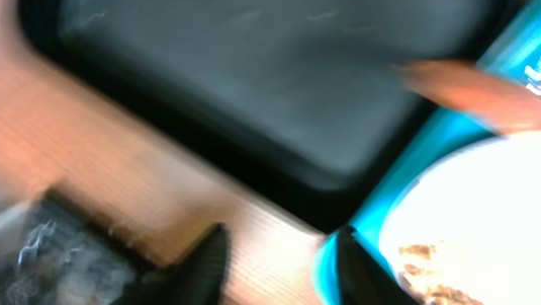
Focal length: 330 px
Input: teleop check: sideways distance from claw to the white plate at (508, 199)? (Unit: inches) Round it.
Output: right 6 in
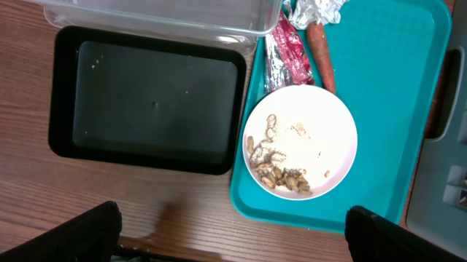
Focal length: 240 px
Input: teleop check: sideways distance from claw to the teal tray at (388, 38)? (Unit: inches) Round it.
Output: right 10 in
